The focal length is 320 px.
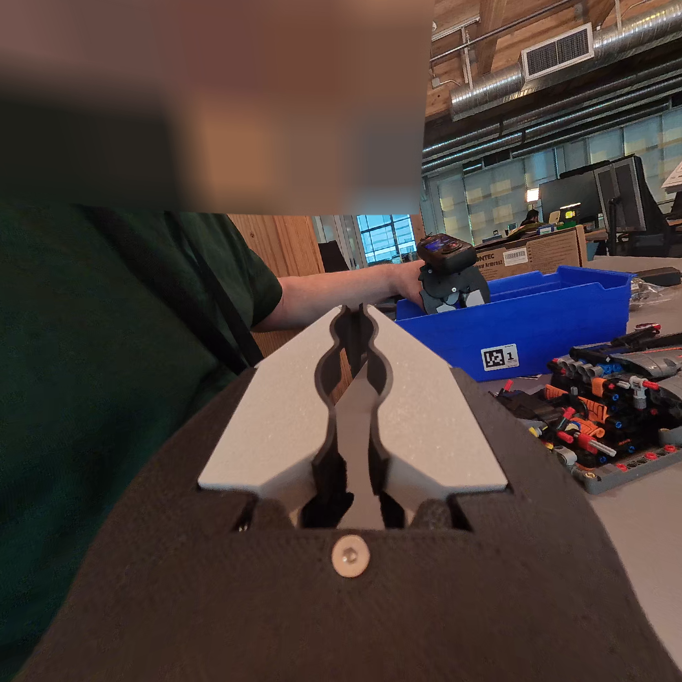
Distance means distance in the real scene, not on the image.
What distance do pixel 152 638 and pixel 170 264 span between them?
28.1 cm

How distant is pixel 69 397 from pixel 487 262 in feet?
3.221

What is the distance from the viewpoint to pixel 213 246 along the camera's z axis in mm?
348

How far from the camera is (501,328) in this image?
367 mm

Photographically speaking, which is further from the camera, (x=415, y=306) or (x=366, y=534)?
(x=415, y=306)

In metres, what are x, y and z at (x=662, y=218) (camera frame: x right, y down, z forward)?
(1.970, -0.750, 1.837)

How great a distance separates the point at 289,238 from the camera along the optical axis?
699 millimetres

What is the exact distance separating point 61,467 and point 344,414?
281mm

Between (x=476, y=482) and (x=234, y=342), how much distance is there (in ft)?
0.971

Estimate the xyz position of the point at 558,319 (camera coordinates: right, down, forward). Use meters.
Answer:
(0.247, -0.025, 0.347)

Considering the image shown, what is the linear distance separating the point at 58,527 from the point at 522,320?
1.405 ft

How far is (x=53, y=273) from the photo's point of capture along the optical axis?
0.205 metres

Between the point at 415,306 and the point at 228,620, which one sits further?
the point at 415,306

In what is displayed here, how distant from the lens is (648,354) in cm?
23.3

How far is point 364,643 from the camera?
0.041m

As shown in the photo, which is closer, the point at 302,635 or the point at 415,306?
the point at 302,635

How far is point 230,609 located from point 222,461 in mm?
29

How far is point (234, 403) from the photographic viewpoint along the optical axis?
8.3 centimetres

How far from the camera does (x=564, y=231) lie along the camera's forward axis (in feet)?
2.539

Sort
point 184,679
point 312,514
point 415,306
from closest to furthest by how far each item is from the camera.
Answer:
point 184,679 < point 312,514 < point 415,306

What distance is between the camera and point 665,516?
17.4 cm

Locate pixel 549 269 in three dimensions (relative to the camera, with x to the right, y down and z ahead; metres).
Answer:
(0.561, -0.194, 0.822)

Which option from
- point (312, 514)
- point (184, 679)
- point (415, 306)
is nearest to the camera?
point (184, 679)
